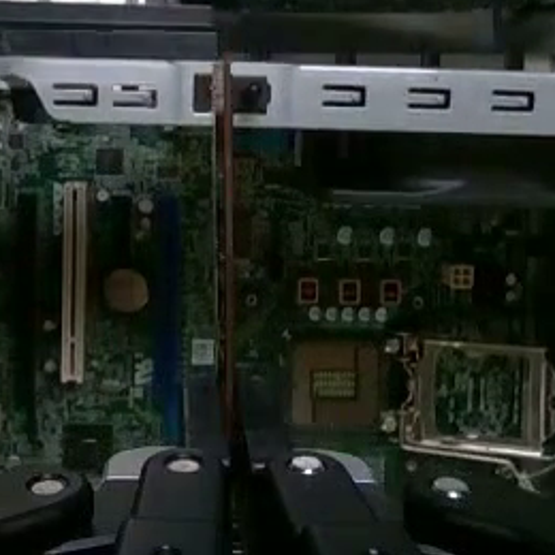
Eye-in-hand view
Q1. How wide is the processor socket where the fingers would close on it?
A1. The physical width of the processor socket comes out to 2.2 inches.

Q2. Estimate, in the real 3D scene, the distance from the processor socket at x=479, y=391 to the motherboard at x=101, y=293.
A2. The estimated distance from the motherboard to the processor socket is 6.9 inches.

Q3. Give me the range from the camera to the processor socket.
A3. The distance between the camera and the processor socket comes out to 14.9 inches.

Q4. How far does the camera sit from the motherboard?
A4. Judging by eye, the motherboard is 14.7 inches from the camera.

